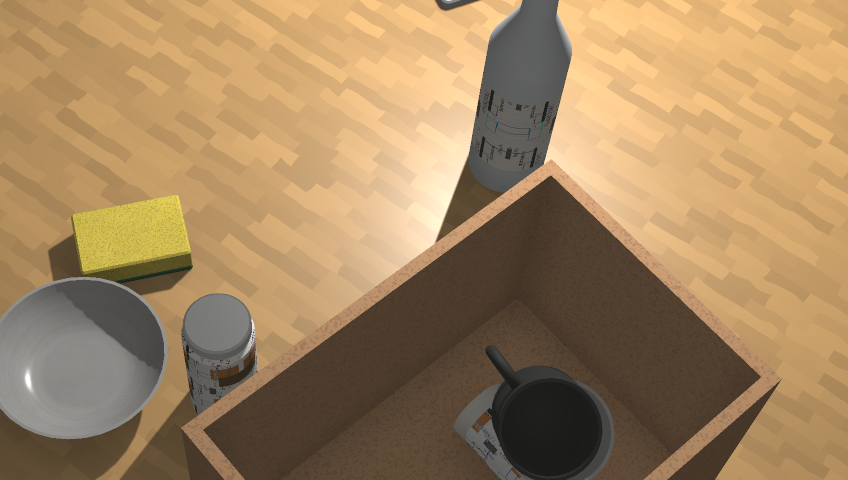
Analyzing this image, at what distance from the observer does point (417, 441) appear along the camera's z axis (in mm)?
1327

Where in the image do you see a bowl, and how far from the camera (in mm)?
(79, 357), 1343 mm

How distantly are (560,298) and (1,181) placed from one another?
21.85 inches

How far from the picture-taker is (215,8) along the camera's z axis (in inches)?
61.46

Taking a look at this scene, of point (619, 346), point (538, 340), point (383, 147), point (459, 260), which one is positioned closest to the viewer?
point (459, 260)

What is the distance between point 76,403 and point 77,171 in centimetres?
25.0

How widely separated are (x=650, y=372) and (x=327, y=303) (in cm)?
31.4

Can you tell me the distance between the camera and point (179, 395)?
1336 millimetres

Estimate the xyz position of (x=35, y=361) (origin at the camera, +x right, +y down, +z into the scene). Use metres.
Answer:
(-0.352, 0.110, 1.337)

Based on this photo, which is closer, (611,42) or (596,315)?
(596,315)

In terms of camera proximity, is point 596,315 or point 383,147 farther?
point 383,147

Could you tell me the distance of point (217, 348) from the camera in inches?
47.17

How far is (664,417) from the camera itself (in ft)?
4.293

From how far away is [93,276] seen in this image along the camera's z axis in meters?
1.363

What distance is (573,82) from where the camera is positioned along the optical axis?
60.86 inches

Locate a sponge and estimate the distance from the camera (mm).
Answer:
(132, 240), 1375 mm

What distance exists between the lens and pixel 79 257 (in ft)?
4.471

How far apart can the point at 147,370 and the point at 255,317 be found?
4.51 inches

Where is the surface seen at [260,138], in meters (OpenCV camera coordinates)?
(-0.164, -0.102, 1.482)
